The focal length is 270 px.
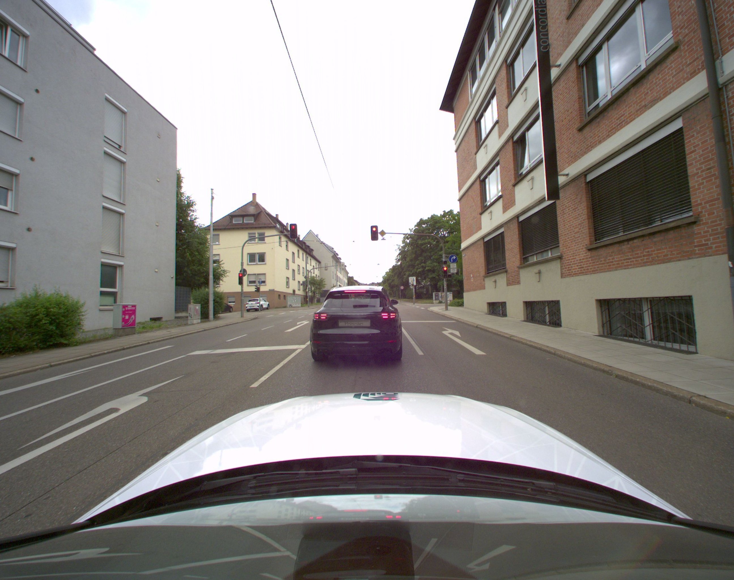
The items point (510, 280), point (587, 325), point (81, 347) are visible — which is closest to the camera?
point (587, 325)

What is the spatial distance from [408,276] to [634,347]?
37852 mm

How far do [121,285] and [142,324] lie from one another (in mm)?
2221

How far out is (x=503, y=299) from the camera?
13.7m

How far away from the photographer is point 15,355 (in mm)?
7865

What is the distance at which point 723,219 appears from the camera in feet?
16.1

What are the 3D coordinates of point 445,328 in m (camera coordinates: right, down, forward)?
(2.95, 1.59, 11.01)

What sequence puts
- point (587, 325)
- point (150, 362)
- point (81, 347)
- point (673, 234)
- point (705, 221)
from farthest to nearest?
point (81, 347)
point (587, 325)
point (150, 362)
point (673, 234)
point (705, 221)

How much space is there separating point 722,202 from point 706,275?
1341mm

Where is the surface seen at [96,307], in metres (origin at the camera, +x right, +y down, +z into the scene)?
(-12.87, 0.88, 12.84)

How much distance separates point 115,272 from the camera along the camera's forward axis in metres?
14.1

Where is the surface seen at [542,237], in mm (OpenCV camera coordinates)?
(6631, -1965, 10676)

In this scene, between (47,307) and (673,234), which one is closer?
(673,234)

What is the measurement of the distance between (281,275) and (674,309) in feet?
130

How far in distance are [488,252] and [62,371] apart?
17.4 meters

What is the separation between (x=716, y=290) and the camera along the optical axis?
5.18m

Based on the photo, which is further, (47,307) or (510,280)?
(510,280)

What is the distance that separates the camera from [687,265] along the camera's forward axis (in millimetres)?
5634

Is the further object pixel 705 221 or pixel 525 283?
pixel 525 283

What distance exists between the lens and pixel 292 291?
45511mm

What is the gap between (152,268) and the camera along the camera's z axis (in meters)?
16.2

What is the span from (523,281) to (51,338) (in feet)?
56.3

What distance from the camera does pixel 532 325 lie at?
10.1 metres
